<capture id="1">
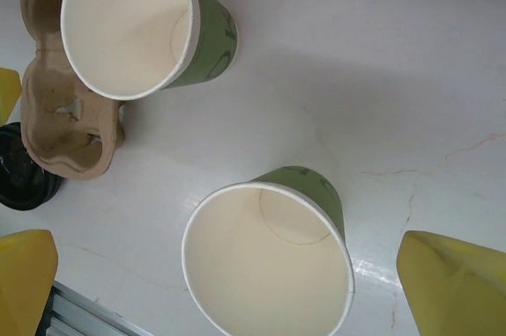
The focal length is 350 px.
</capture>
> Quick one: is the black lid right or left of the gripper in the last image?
Left.
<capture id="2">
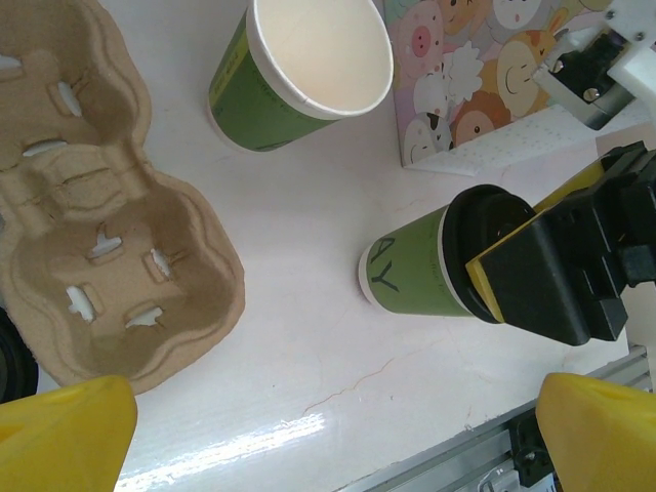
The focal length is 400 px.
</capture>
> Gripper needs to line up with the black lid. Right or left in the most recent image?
Left.
